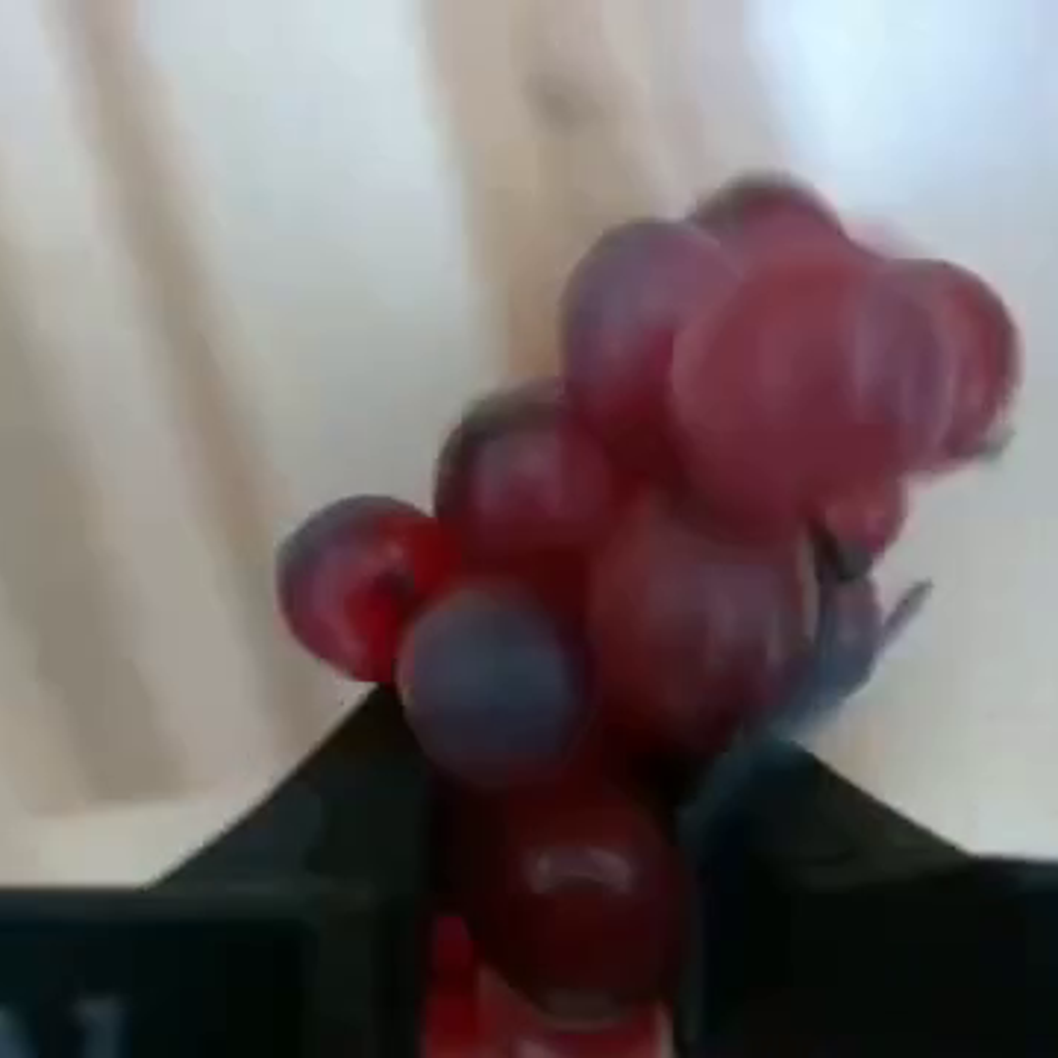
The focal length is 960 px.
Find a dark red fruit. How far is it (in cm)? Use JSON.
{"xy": [365, 559], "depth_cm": 9.6}
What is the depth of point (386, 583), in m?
0.095
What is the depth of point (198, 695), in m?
0.133
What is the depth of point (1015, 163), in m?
0.110
